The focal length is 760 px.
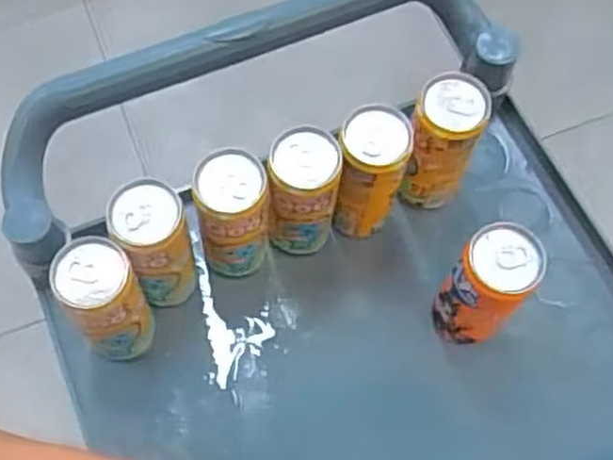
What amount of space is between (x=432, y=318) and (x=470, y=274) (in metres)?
0.119

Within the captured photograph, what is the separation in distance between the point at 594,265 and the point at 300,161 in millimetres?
320

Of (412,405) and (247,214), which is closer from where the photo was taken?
(247,214)

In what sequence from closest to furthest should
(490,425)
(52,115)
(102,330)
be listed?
1. (102,330)
2. (52,115)
3. (490,425)

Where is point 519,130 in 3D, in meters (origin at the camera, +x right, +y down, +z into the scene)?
(0.211, -0.099, 0.760)

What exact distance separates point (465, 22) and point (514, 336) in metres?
0.287

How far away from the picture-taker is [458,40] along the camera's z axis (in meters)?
0.716

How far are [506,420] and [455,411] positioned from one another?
0.044 m

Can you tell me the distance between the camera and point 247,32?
2.097ft

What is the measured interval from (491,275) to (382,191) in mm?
121

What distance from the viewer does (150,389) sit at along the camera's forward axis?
28.60 inches

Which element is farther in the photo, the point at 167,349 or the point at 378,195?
the point at 167,349

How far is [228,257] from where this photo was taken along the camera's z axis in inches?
24.75

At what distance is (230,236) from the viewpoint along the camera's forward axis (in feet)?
1.928

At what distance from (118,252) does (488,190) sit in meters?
0.367

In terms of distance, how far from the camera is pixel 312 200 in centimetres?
57.0

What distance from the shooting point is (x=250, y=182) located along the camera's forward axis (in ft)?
1.836

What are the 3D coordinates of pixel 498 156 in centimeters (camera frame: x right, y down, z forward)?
(18.9, -7.2, 75.5)

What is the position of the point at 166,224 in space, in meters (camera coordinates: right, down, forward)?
(-0.101, -0.004, 0.543)

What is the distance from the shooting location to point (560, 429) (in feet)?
2.189

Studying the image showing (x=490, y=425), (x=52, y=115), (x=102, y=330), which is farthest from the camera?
(x=490, y=425)

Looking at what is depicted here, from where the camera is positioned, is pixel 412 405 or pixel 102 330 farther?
pixel 412 405

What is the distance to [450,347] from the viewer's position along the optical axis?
67.5 cm
